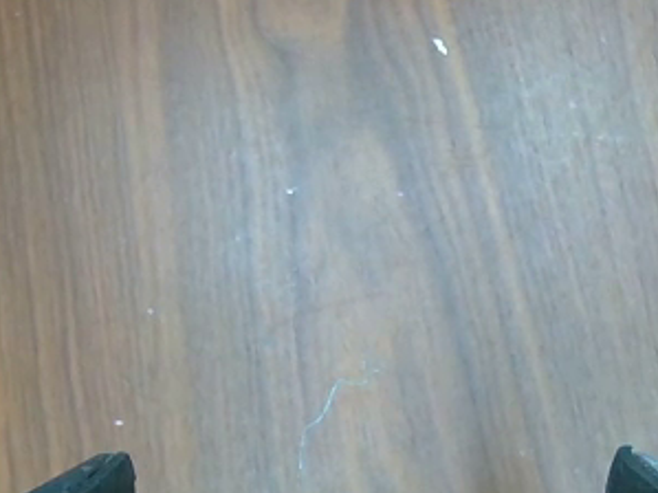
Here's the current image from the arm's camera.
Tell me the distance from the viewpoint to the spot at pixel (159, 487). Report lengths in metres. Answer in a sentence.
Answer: The estimated depth of the spot at pixel (159, 487) from the camera is 0.350 m.
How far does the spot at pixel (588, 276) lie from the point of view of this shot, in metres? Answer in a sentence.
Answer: The camera is separated from the spot at pixel (588, 276) by 0.339 m.
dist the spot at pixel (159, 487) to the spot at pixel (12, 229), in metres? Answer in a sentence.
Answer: The estimated distance from the spot at pixel (12, 229) to the spot at pixel (159, 487) is 0.136 m.
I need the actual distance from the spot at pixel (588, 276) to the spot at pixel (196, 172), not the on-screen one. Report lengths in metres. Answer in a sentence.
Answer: Taking depth into account, the spot at pixel (588, 276) and the spot at pixel (196, 172) are 0.172 m apart.
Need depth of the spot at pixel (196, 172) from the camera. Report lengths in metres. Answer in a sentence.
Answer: The image puts the spot at pixel (196, 172) at a depth of 0.387 m.
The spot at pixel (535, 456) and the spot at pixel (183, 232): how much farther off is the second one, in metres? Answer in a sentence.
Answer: Relative to the spot at pixel (535, 456), the spot at pixel (183, 232) is further back by 0.057 m.
